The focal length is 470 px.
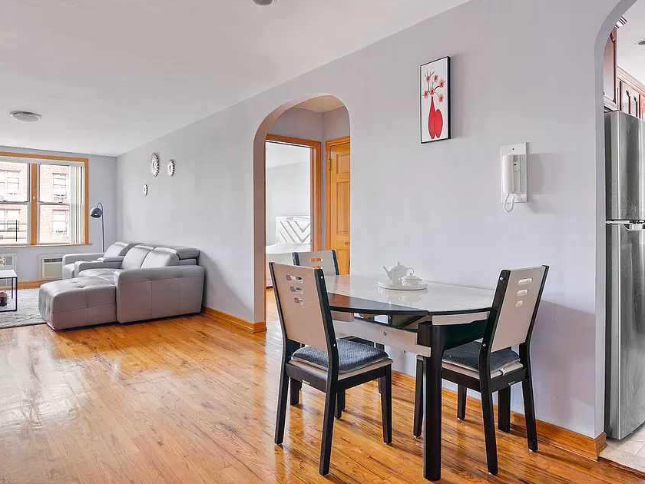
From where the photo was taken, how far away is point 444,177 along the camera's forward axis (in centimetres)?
289

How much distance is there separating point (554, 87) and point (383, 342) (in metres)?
1.52

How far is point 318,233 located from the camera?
5692 millimetres

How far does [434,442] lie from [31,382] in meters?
2.76

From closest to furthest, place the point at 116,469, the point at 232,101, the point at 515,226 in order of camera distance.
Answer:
the point at 116,469 → the point at 515,226 → the point at 232,101

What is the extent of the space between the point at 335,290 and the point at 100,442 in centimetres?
140

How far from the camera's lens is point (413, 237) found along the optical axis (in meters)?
3.10

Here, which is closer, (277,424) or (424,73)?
(277,424)

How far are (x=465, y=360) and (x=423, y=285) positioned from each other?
21.4 inches

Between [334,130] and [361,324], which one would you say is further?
[334,130]

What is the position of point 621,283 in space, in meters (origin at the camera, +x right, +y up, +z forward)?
(1.47, -0.20, 2.34)

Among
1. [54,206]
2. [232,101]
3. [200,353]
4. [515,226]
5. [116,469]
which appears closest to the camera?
[116,469]

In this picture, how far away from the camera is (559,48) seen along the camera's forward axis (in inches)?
90.7

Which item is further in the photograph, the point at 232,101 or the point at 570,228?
the point at 232,101

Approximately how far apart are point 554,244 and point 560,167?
386 mm

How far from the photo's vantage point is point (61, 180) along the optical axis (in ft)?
27.6

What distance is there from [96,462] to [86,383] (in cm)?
119

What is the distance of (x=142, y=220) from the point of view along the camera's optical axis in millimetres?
7639

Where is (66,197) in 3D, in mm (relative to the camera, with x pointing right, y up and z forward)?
(-4641, 825, 8450)

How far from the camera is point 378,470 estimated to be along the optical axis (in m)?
2.12

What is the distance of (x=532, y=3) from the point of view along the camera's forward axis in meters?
2.40

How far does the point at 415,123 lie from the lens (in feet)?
9.99

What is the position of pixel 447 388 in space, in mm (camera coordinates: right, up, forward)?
(769, -896, 2950)
